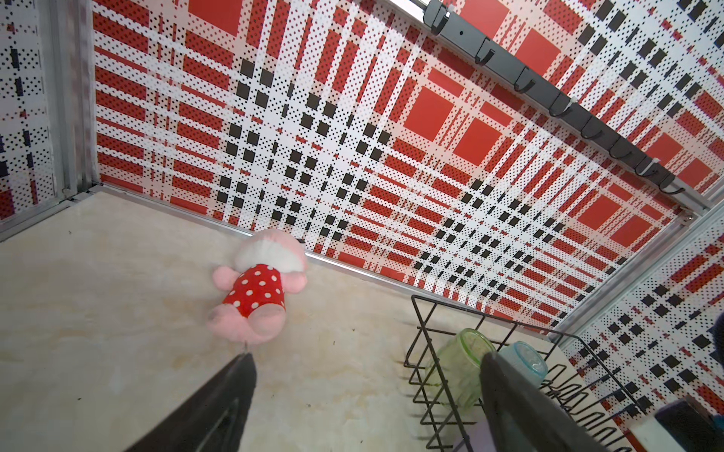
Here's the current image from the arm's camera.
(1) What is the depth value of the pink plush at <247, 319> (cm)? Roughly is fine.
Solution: Approximately 32cm
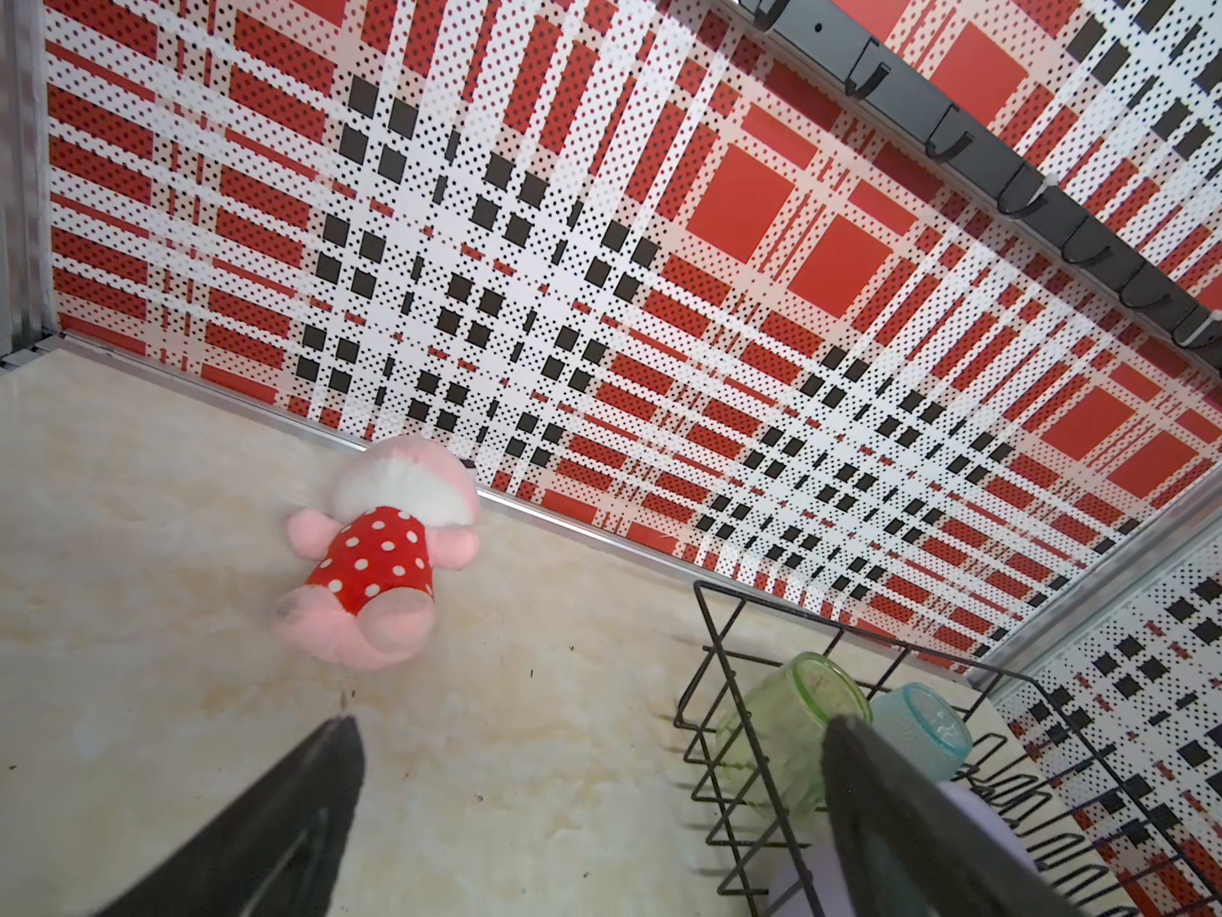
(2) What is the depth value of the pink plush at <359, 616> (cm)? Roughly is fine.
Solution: Approximately 31cm
